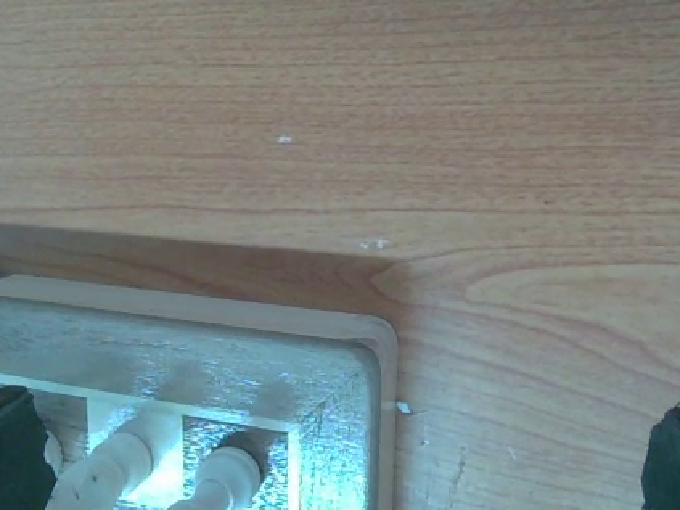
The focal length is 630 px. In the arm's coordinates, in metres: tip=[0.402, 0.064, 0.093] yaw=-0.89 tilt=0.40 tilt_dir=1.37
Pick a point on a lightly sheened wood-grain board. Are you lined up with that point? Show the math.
Lightly sheened wood-grain board: at (505, 92)
Where the gripper would land: (430, 296)
Gap right in the picture ≈ 0.018 m
Gap up in the picture ≈ 0.054 m
Picture right, in the arm's axes = (cos(yaw), sin(yaw)) = (cos(-0.89), sin(-0.89)) = (0.629, -0.777)
Picture up, in the arm's axes = (-sin(yaw), cos(yaw)) = (0.777, 0.629)
Move = gap right × picture right + gap up × picture up = 0.018 × (0.629, -0.777) + 0.054 × (0.777, 0.629) = (0.053, 0.020) m
New position = tip + move = (0.402, 0.064) + (0.053, 0.020) = (0.455, 0.084) m
Length of the move = √(0.053² + 0.020²) = 0.057 m
Lined up (within 0.02 m)? 0.057 ≥ 0.02, so no
